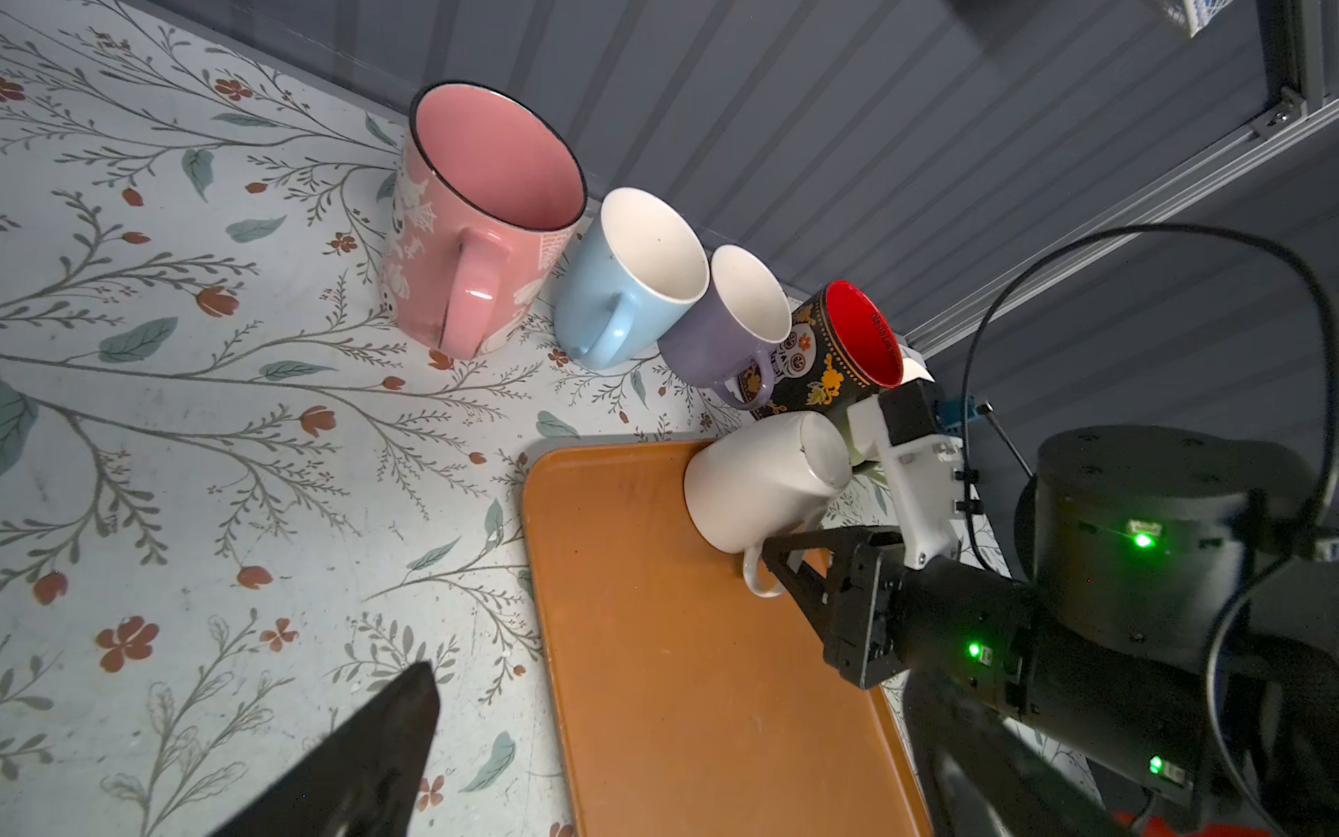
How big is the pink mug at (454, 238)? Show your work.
Actual size ~ 13.6 cm
Edge pixels: (405, 331), (525, 107)
Size in the image = sqrt((525 - 405)**2 + (331 - 107)**2) = 254 px
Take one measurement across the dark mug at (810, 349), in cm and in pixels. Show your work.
Actual size ~ 9.2 cm
Edge pixels: (792, 314), (843, 413)
Size in the image = sqrt((843 - 792)**2 + (413 - 314)**2) = 111 px
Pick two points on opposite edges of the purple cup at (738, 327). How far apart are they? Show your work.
Actual size ~ 11.0 cm
Edge pixels: (701, 388), (772, 274)
Size in the image = sqrt((772 - 701)**2 + (388 - 274)**2) = 134 px
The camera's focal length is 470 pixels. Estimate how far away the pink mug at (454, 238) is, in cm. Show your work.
Depth = focal length * actual size / size in the image = 470 * 13.6 / 254 = 25.2 cm
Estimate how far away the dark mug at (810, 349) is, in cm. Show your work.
Depth = focal length * actual size / size in the image = 470 * 9.2 / 111 = 39.0 cm
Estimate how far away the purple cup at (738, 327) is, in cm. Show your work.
Depth = focal length * actual size / size in the image = 470 * 11.0 / 134 = 38.6 cm
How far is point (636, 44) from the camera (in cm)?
36.7
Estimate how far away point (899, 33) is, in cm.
38.8
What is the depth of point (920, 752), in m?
0.088
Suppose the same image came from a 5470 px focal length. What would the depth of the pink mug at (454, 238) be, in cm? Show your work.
Depth = focal length * actual size / size in the image = 5470 * 13.6 / 254 = 292.9 cm
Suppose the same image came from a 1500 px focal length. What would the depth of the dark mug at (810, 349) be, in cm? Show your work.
Depth = focal length * actual size / size in the image = 1500 * 9.2 / 111 = 124.3 cm
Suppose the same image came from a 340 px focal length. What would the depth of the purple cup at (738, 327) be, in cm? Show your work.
Depth = focal length * actual size / size in the image = 340 * 11.0 / 134 = 27.9 cm
